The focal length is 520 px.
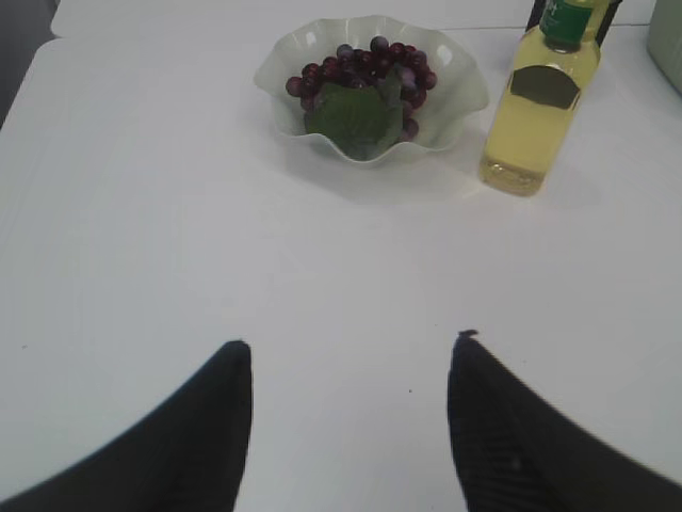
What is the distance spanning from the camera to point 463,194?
1.566 ft

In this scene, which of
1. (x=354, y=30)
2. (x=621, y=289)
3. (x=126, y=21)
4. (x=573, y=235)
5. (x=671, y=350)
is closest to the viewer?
(x=671, y=350)

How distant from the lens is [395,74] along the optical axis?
1.591 ft

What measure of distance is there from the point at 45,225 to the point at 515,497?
0.446 meters

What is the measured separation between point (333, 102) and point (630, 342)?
29.6 cm

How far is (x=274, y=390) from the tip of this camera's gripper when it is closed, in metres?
0.248

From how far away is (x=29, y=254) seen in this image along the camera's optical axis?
1.362ft

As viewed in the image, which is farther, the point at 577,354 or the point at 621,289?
the point at 621,289

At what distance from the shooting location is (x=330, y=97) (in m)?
0.444

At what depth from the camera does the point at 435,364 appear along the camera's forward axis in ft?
1.217

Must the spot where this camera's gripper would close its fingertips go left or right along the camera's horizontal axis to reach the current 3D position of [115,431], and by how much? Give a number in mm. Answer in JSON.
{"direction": "left", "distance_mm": 144}

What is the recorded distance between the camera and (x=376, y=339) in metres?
0.381

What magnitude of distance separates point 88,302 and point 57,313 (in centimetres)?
2.2

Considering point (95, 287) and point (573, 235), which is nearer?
point (95, 287)

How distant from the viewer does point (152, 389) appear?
0.350m

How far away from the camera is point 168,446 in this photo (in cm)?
7.6

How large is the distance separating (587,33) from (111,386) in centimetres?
41.0

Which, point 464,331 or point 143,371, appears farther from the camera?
point 464,331

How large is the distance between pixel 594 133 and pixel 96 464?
566 millimetres

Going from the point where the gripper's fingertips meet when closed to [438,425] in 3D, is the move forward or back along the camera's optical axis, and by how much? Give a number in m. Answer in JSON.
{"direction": "forward", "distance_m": 0.224}

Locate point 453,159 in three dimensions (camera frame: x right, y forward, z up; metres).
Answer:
(0.108, 0.506, 0.077)

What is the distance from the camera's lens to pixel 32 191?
456 mm

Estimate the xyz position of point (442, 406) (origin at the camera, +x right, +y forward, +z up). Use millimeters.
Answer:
(68, 352, -112)

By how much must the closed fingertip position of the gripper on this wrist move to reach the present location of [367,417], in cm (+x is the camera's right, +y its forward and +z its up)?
(1.5, 22.4, -8.5)

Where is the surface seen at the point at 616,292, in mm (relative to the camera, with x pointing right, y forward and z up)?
(217, 417, -42)

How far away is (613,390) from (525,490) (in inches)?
13.30

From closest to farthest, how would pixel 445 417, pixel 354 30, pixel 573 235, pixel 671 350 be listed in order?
pixel 445 417, pixel 671 350, pixel 573 235, pixel 354 30
